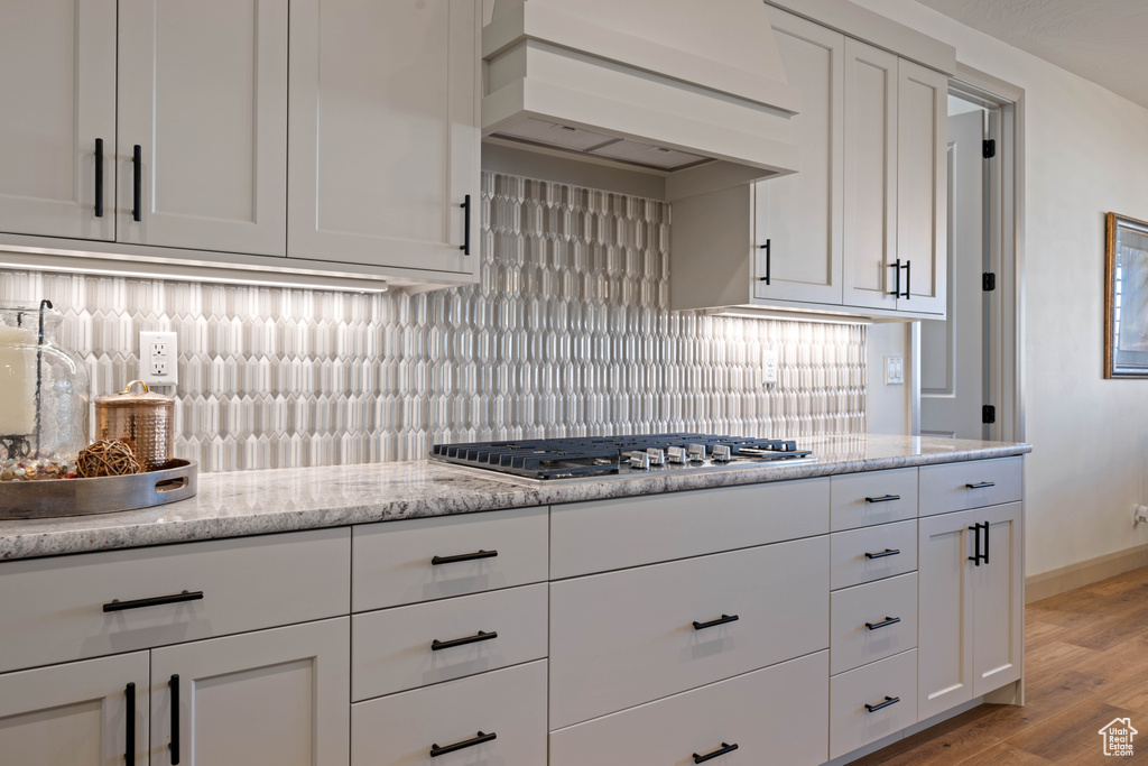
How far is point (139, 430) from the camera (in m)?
1.588
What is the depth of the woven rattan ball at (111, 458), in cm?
137.5
